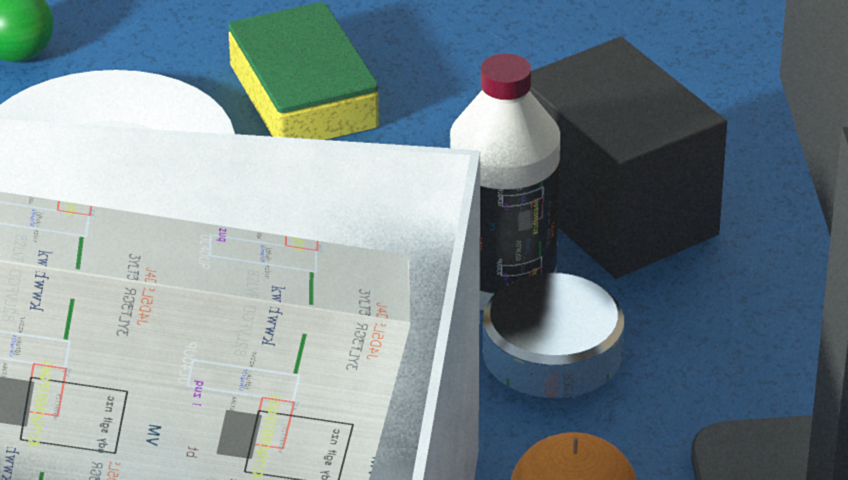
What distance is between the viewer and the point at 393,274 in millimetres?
1490

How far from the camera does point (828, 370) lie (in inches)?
60.57

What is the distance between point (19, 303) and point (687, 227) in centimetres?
53.1

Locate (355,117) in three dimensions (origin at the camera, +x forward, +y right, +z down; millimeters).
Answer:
(1930, -46, -82)

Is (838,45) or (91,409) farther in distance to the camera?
(838,45)

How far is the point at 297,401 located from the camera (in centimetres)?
149.1

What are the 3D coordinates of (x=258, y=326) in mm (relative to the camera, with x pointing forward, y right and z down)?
(1461, -84, 44)

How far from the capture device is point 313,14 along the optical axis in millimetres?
1988

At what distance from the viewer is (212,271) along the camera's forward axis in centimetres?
146.1

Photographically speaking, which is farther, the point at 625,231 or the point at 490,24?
the point at 490,24

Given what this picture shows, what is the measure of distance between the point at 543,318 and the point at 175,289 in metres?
0.35

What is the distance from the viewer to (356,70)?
193.5 centimetres

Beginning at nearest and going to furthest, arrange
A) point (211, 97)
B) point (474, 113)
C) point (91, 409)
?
point (91, 409) → point (474, 113) → point (211, 97)

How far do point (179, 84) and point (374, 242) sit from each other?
0.40m

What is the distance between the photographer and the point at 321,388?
4.876ft

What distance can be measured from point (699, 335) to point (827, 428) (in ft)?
0.76

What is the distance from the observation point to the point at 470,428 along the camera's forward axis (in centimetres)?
161.9
